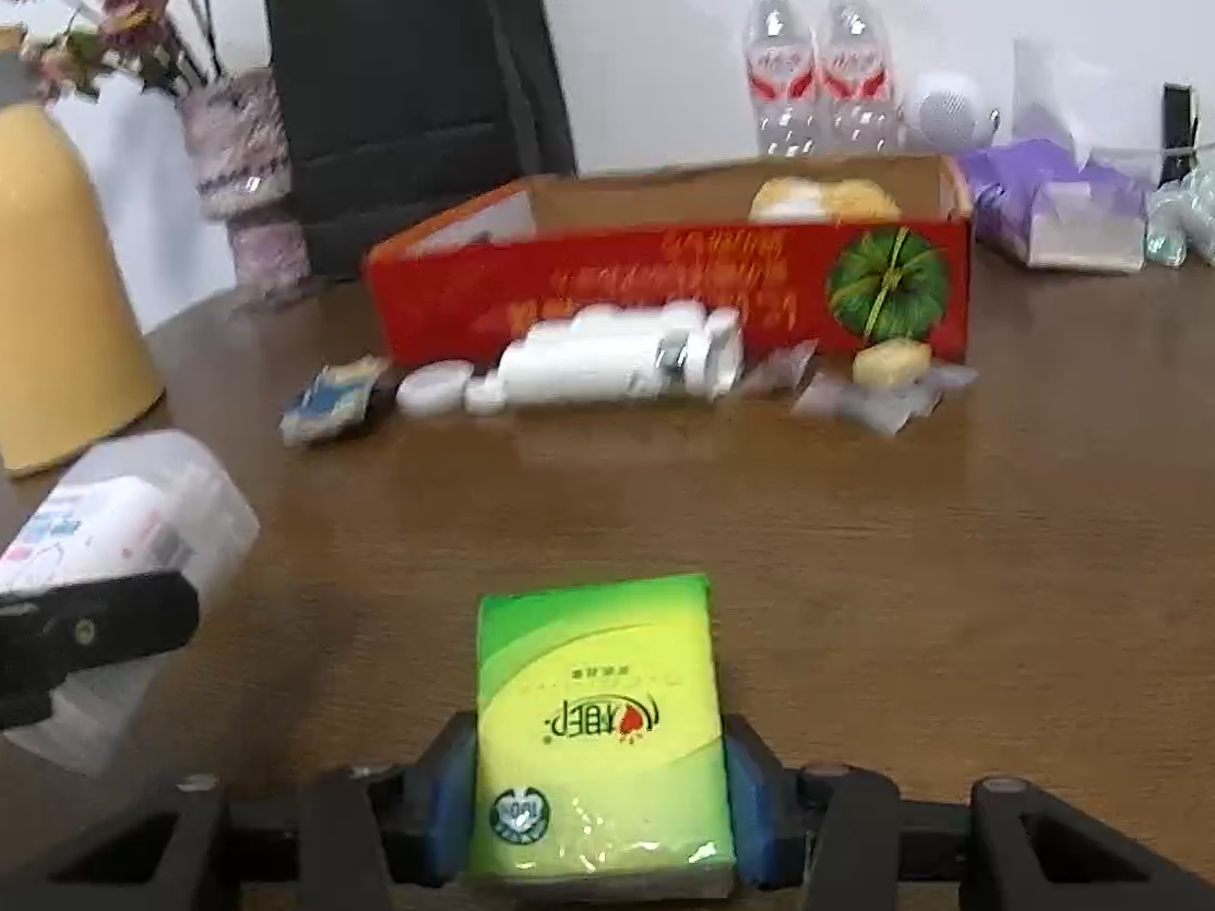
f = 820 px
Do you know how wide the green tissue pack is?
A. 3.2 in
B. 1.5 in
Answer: B
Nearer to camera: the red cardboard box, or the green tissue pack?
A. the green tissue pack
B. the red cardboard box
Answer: A
